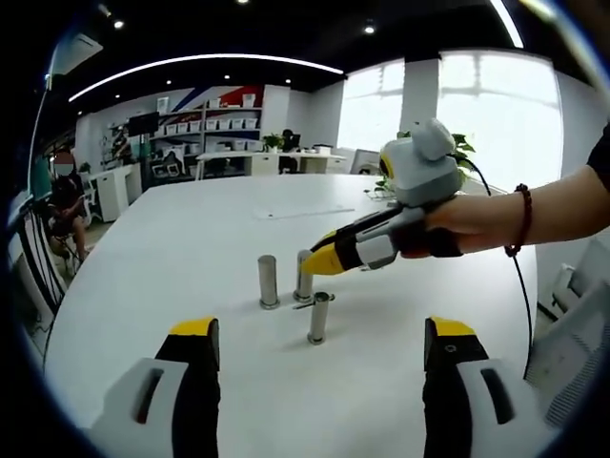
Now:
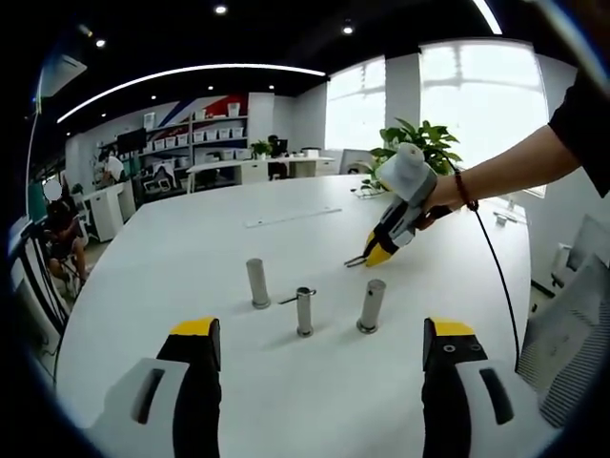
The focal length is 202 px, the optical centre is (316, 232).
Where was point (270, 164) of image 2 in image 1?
[281, 158]
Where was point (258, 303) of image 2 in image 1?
[267, 304]
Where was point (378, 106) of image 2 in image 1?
[394, 109]
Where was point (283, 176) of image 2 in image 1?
[293, 170]
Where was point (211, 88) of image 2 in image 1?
[227, 77]
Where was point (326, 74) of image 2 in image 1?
[344, 73]
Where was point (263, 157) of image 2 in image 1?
[275, 151]
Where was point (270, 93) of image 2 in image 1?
[286, 86]
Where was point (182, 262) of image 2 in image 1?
[186, 251]
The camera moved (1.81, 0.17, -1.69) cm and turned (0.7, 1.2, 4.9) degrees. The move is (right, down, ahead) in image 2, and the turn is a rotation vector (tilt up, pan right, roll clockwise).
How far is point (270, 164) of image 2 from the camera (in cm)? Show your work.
Match in image 1: (281, 158)
Lens distortion: small
Without the rotation = (281, 158) rotated by (-0.7, -1.2, -4.9) degrees = (271, 164)
Shift in x = 271 − 270 = 1 px, too small to triangulate
Depth by eye ≈ 377.6 cm
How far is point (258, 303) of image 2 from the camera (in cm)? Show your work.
Match in image 1: (267, 304)
Lens distortion: too large to triangulate
Depth by eye ≈ 24.2 cm
